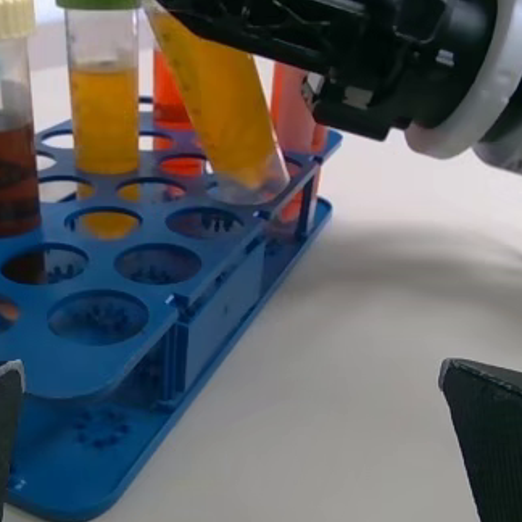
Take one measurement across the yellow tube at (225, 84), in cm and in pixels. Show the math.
Actual span ≈ 2.8 cm
Edges: (183, 102), (256, 71)
Span in pixels = sqrt((256 - 183)^2 + (102 - 71)^2) = 79 px
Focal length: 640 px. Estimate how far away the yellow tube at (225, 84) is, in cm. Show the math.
Distance from the camera = focal length * actual span / span in pixels = 640 * 2.8 / 79 = 22.7 cm
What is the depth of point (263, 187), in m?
0.241
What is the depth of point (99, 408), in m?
0.207
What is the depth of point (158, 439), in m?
0.197
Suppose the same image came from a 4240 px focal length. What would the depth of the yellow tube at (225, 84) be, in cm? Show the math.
Distance from the camera = focal length * actual span / span in pixels = 4240 * 2.8 / 79 = 150.3 cm
